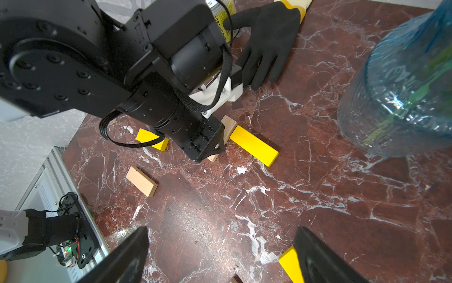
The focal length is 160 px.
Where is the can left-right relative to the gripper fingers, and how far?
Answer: Left 0.2 in
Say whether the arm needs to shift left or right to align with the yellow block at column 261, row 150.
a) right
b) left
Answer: a) right
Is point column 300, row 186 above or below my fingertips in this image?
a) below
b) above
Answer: b) above
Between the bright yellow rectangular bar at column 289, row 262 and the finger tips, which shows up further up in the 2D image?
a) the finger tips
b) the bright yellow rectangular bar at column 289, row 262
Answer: a) the finger tips
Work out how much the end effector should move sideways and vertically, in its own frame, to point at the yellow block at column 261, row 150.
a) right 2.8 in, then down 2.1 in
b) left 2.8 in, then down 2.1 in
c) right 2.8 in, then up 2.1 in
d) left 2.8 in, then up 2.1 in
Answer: a) right 2.8 in, then down 2.1 in
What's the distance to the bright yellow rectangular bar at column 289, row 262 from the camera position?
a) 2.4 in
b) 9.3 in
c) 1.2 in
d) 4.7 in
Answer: b) 9.3 in
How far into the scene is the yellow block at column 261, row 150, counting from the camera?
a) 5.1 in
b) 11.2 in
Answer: b) 11.2 in
